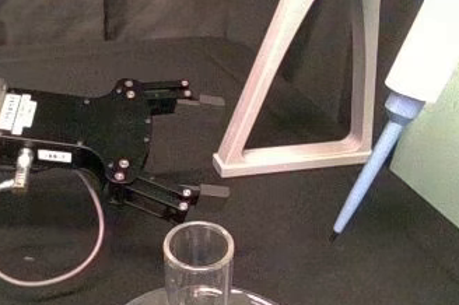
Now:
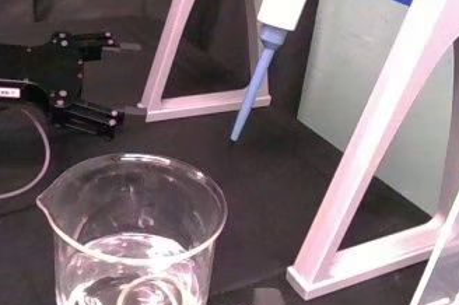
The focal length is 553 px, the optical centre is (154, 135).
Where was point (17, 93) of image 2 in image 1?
[68, 157]
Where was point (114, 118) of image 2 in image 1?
[185, 199]
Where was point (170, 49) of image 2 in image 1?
[259, 92]
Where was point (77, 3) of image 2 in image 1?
[153, 21]
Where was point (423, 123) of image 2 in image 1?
out of view
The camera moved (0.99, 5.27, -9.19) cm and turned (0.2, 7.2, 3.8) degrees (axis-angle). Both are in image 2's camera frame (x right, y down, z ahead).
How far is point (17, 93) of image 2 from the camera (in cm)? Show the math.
Same point in image 1: (68, 157)
Lens distortion: small
With the camera's turn undone = (68, 157) rotated by (-0.2, -7.2, -3.8) degrees = (-3, 168)
Parallax in y = 168 − 93 = 75 px
Pixels from centre = 168 − 135 = 33 px
Depth = (focal length × move down − pixels from centre × move ahead) ÷ parallax = (553 × 5.27 − 33 × (-9.19)) ÷ 75 = (2914.31 − (-303.27)) ÷ 75 = 3217.58 ÷ 75 = 42.9 cm
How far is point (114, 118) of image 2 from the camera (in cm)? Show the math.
Same point in image 1: (185, 199)
Lens distortion: small
With the camera's turn undone = (185, 199) rotated by (-0.2, -7.2, -3.8) degrees = (120, 201)
Parallax in y = 201 − 118 = 83 px
Pixels from centre = 201 − 135 = 66 px
Depth = (focal length × move down − pixels from centre × move ahead) ÷ parallax = (553 × 5.27 − 66 × (-9.19)) ÷ 83 = (2914.31 − (-606.54)) ÷ 83 = 3520.85 ÷ 83 = 42.4 cm
